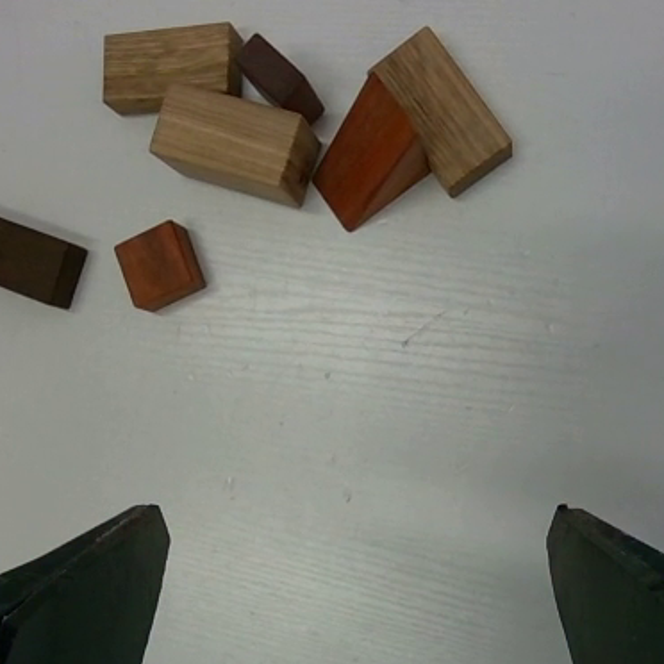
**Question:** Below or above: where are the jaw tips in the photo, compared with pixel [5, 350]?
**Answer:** Below.

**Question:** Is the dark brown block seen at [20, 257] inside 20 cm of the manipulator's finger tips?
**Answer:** No.

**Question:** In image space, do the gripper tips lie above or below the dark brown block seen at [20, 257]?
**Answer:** Below.

